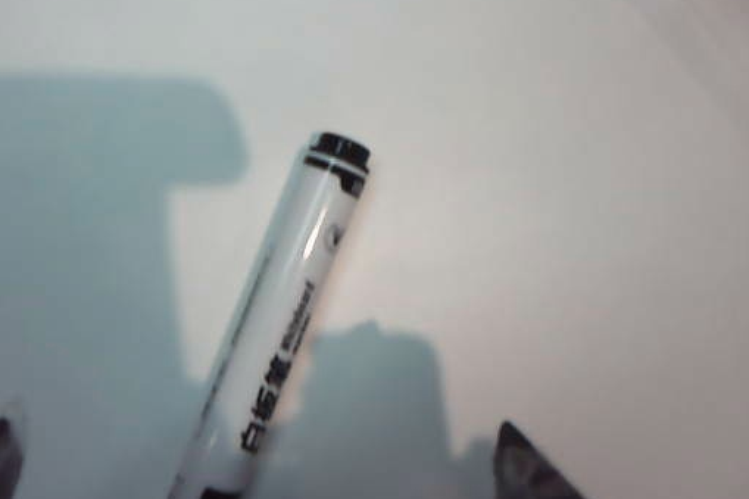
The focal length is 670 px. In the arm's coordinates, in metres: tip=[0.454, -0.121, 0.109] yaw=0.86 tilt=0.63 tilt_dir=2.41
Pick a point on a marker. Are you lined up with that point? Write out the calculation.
Marker: at (277, 320)
Going straight down, the gripper lands at: (269, 383)
Offset right in the image: about 0.000 m
Offset up in the image: about 0.013 m
Image right, in the arm's axes = (cos(yaw), sin(yaw)) = (cos(0.86), sin(0.86)) = (0.652, 0.758)
Image up, in the arm's axes = (-sin(yaw), cos(yaw)) = (-0.758, 0.652)
Move = offset right * image right + offset up * image up = 0.000 * (0.652, 0.758) + 0.013 * (-0.758, 0.652) = (-0.010, 0.008) m
Goal = tip + move = (0.454, -0.121) + (-0.010, 0.008) = (0.444, -0.113) m
Distance to move = sqrt((-0.010)^2 + 0.008^2) = 0.013 m
Lined up (within 0.02 m)? 0.013 < 0.02, so yes
